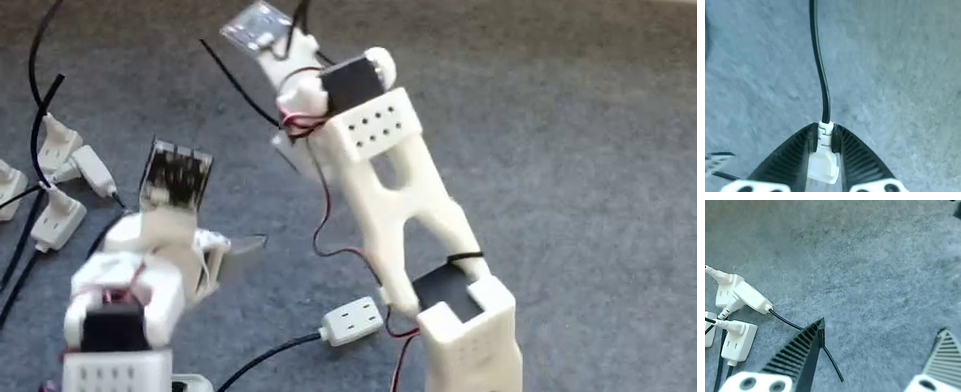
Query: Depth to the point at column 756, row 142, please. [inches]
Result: 9.1
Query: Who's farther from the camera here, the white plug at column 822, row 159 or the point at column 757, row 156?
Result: point at column 757, row 156
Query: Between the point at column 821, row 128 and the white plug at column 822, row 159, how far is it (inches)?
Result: 0.9
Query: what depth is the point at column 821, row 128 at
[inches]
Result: 4.7
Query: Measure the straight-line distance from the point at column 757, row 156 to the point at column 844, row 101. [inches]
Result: 5.2
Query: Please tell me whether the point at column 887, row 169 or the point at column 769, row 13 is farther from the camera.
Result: point at column 769, row 13
